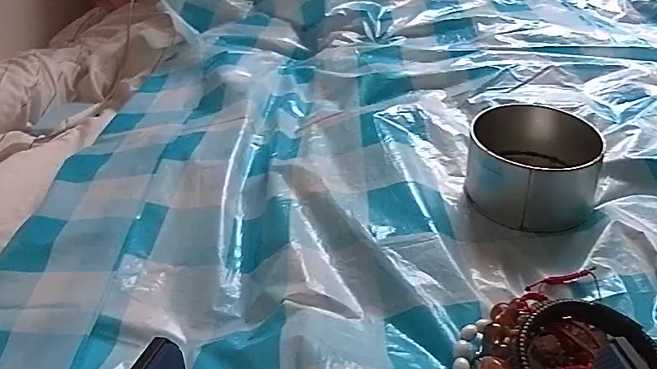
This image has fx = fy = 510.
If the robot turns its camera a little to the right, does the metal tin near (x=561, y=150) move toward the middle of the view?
Yes.
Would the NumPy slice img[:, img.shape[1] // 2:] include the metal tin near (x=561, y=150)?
Yes.
